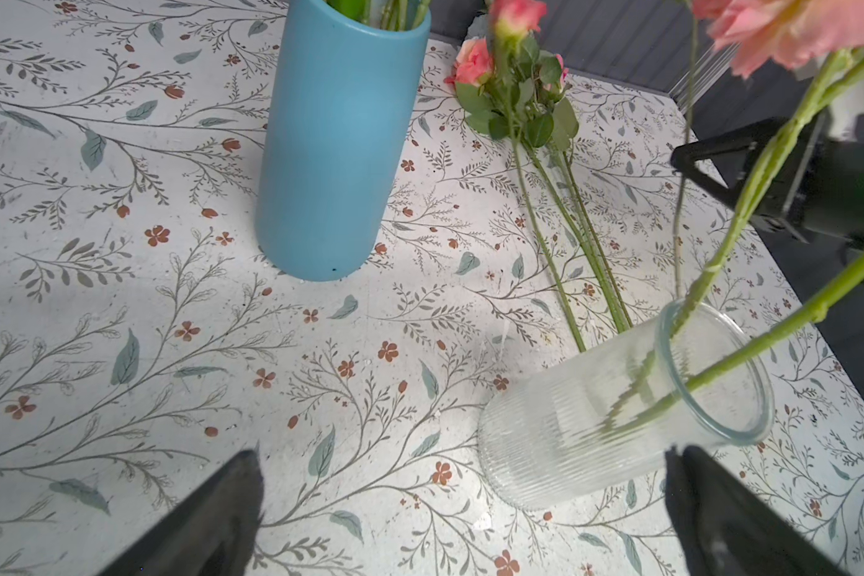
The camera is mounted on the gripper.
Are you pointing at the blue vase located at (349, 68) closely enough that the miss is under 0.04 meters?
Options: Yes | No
No
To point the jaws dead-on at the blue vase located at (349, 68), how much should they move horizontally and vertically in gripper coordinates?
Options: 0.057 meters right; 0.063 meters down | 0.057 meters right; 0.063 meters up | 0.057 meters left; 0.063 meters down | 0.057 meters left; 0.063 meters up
0.057 meters left; 0.063 meters up
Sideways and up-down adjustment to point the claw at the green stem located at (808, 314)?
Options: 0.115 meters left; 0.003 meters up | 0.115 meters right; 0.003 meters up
0.115 meters right; 0.003 meters up
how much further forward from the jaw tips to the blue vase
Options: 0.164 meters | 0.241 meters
0.164 meters
